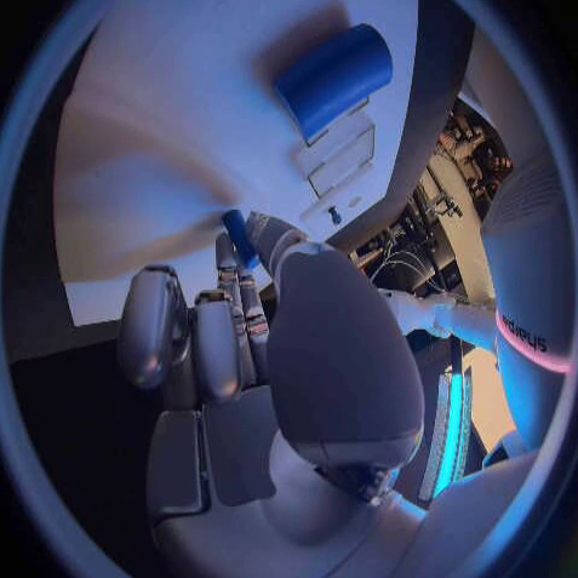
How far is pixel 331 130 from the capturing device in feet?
0.317

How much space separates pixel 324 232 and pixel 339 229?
0.213 feet

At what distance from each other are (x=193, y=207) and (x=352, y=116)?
0.432ft

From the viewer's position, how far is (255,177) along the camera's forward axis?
0.120 m

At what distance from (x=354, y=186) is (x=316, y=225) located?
0.078m

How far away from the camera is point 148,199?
3.02 inches

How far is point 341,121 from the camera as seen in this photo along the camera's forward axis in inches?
3.62

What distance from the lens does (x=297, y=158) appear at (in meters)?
0.122

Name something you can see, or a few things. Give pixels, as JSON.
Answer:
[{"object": "blue cylinder", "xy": [333, 74]}]

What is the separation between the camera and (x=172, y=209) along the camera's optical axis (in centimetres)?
9.6

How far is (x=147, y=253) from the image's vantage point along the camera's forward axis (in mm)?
109

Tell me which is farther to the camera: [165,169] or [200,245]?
[200,245]

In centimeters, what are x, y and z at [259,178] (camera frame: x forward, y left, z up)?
(12.3, 2.4, 7.3)

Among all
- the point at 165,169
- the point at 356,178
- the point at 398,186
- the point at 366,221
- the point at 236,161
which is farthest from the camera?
the point at 366,221

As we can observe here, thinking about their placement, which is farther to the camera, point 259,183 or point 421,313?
point 421,313

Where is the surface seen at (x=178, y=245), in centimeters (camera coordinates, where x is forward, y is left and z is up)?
(12.9, 10.2, 3.2)

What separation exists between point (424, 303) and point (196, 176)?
2.066 ft

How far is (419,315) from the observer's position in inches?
16.68
